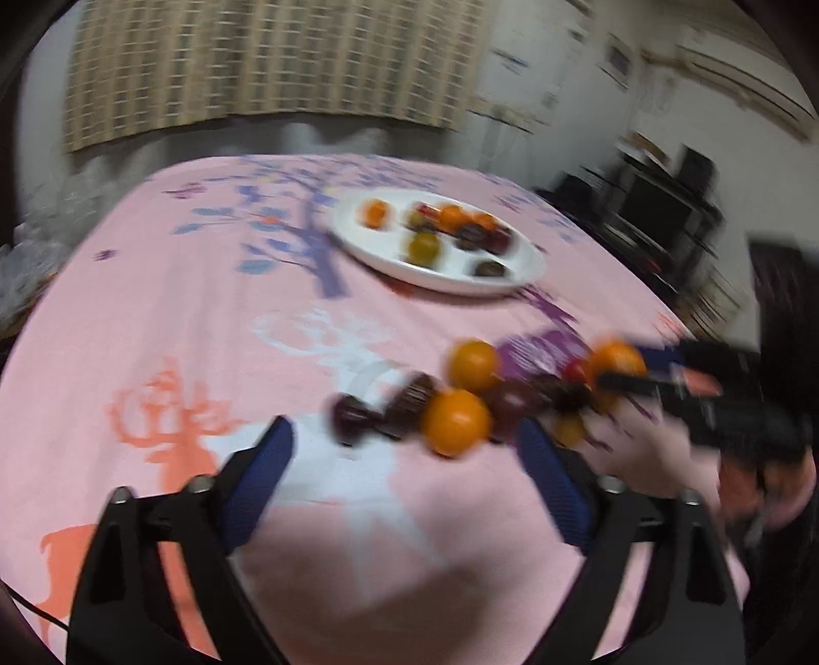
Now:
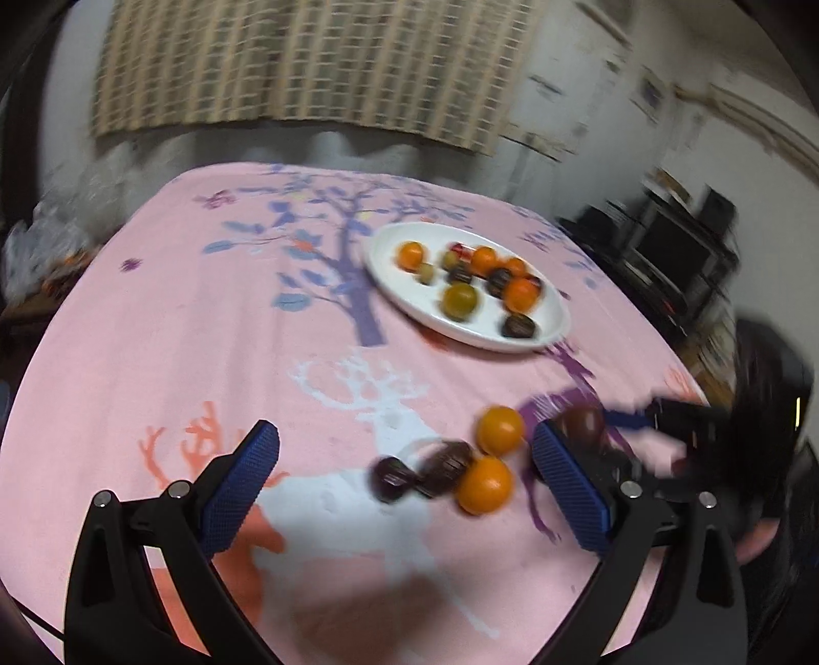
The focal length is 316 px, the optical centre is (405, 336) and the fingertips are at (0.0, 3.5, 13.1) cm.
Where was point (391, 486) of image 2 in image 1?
[347, 422]
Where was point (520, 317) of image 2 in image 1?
[489, 261]
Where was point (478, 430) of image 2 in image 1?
[446, 366]
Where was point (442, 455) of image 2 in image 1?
[403, 387]
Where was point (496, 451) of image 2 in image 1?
[466, 385]
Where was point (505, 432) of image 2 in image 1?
[475, 364]
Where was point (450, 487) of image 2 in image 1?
[415, 423]
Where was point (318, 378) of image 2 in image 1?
[279, 330]
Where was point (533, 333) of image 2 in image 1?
[504, 274]
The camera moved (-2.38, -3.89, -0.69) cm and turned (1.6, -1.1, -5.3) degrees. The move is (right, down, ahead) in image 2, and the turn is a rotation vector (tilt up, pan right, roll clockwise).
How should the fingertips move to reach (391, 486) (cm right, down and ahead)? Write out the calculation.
Match in image 1: (347, 422)
Lens distortion: too large to triangulate
Depth by eye ~ 16.7 cm
Right of the camera ~ -0.8 cm
Down from the camera ~ 8.6 cm
From the fingertips = (right, down, depth) - fingertips = (-0.8, 8.6, 16.7) - (0.0, 3.5, 13.1) = (-0.8, 5.1, 3.6) cm
Is that point where the fingertips would close? no
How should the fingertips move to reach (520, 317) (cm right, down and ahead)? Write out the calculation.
Match in image 1: (489, 261)
Lens distortion: small
With the camera's turn undone = (489, 261) rotated by (-1.6, 1.1, 5.3) degrees = (501, 278)
Shift in y = 278 - 317 = -39 px
Pixels from centre = 278 - 336 = -58 px
Depth = (focal length * move down - pixels from centre * move ahead) / shift = (316 * (-3.89) - (-58) * (-0.69)) / (-39) = (-1229.24 - 40.02) / (-39) = -1269.26 / (-39) = 32.5 cm
Right of the camera ~ 12.5 cm
Down from the camera ~ -2.1 cm
From the fingertips = (right, down, depth) - fingertips = (12.5, -2.1, 32.5) - (0.0, 3.5, 13.1) = (12.5, -5.6, 19.4) cm
Is that point where the fingertips would close? no
